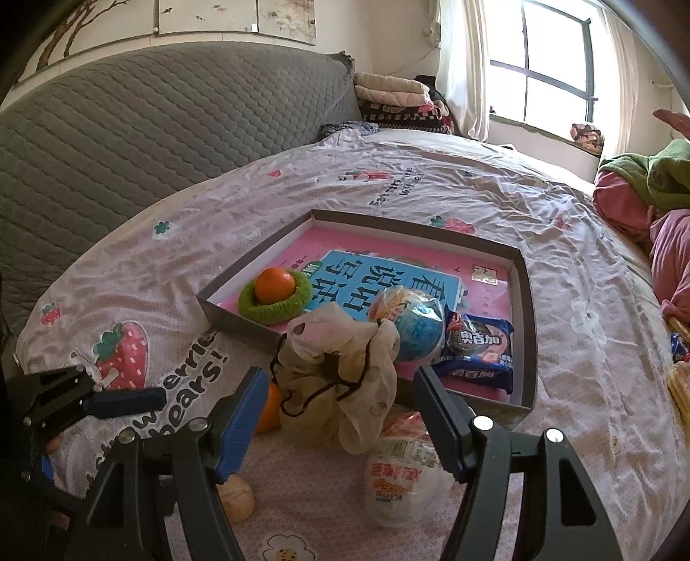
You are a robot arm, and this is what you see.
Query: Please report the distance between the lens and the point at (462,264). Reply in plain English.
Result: Measured from the camera, the point at (462,264) is 0.301 meters away.
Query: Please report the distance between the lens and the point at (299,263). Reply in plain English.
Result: Measured from the camera, the point at (299,263) is 0.328 meters away.
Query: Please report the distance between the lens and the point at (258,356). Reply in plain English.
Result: Measured from the camera, the point at (258,356) is 0.223 meters away.
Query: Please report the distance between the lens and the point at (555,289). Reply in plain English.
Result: Measured from the camera, the point at (555,289) is 0.262 meters away.
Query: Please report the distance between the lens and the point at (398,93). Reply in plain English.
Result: Measured from the camera, the point at (398,93) is 1.348 meters away.
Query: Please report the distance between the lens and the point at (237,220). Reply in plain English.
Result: Measured from the camera, the point at (237,220) is 0.422 meters away.
